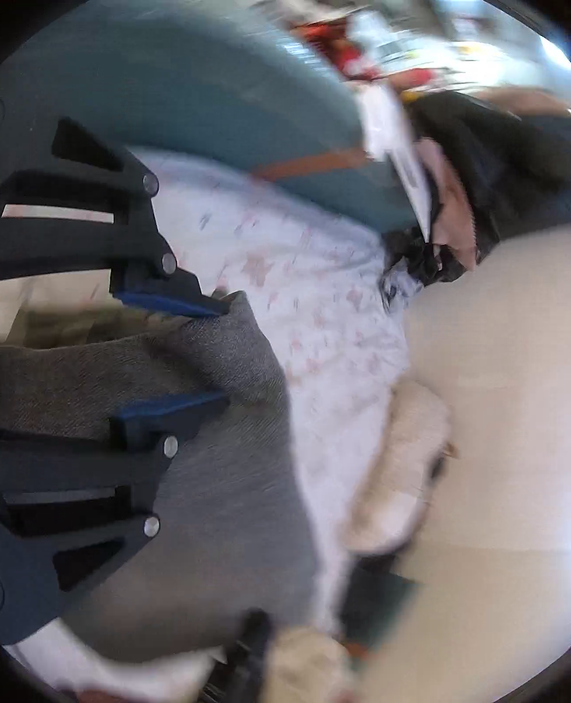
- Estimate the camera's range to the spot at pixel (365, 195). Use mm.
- approximately 434 mm
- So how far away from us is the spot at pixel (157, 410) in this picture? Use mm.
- approximately 73 mm
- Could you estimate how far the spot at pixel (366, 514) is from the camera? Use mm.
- approximately 634 mm
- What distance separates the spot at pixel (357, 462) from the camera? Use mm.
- approximately 626 mm
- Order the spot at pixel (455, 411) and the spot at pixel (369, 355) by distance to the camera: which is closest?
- the spot at pixel (369, 355)
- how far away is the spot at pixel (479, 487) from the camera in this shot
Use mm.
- approximately 891 mm
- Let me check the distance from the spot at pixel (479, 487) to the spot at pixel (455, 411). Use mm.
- approximately 420 mm
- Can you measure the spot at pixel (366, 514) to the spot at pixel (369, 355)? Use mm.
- approximately 444 mm
